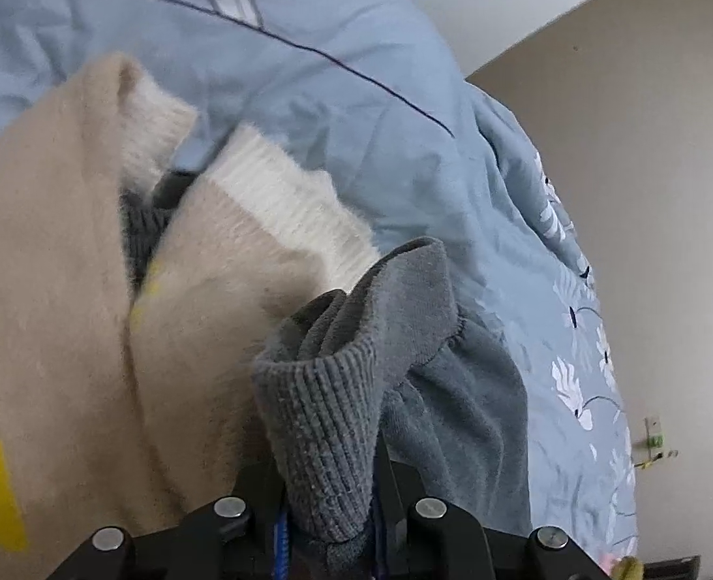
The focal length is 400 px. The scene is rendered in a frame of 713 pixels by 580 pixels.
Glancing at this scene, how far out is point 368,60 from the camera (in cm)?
26.2

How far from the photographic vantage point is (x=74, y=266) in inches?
5.63

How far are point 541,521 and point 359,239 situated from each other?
37.2 cm

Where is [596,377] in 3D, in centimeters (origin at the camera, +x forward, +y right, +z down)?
(79.7, 56.2, 19.0)

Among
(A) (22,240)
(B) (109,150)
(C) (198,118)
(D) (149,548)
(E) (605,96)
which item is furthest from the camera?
(E) (605,96)

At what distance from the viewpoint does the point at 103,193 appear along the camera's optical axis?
0.520ft

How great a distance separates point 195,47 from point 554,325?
28.43 inches

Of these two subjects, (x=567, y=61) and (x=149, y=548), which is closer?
(x=149, y=548)

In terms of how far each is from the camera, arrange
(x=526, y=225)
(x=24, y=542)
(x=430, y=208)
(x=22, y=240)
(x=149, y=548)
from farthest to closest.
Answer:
(x=526, y=225)
(x=430, y=208)
(x=22, y=240)
(x=24, y=542)
(x=149, y=548)

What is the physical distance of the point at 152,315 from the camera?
154mm

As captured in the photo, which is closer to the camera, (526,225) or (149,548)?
(149,548)

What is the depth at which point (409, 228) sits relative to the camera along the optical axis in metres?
0.348

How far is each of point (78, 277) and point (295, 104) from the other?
0.181 meters

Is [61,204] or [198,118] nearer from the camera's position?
[61,204]

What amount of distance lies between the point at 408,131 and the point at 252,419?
25.4 cm

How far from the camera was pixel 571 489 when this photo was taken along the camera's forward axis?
0.429 m

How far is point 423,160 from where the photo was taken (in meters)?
0.314

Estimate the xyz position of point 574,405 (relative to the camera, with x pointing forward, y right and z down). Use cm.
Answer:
(64.1, 40.6, 20.2)

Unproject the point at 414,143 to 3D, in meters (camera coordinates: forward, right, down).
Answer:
(0.306, 0.048, -0.118)

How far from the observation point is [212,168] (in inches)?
8.90

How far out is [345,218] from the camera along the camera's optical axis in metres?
0.278

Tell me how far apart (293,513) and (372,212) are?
276mm

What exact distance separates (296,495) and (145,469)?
9.3 centimetres
